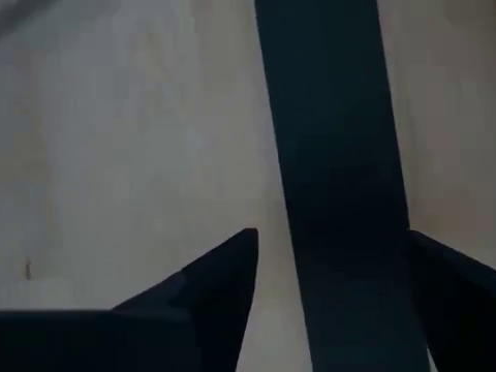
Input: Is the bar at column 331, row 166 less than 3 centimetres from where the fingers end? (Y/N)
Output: N
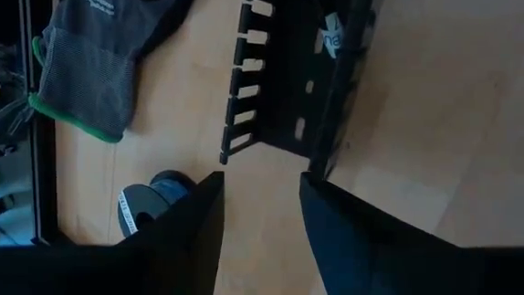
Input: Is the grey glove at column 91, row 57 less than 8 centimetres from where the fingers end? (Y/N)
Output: N
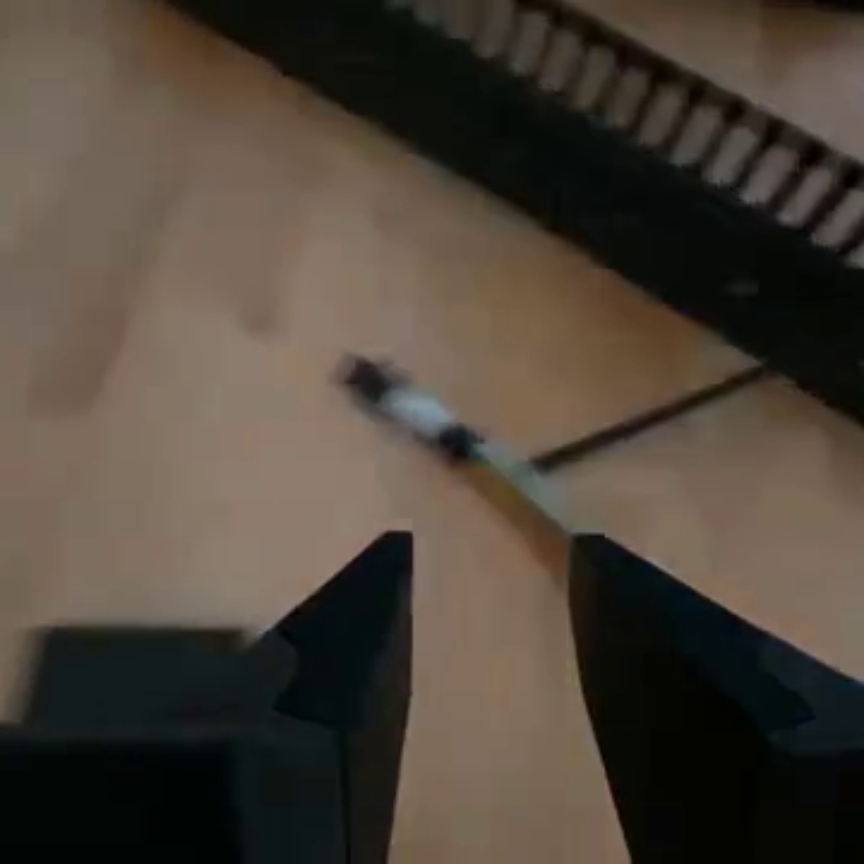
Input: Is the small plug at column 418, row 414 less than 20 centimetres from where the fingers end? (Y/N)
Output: Y
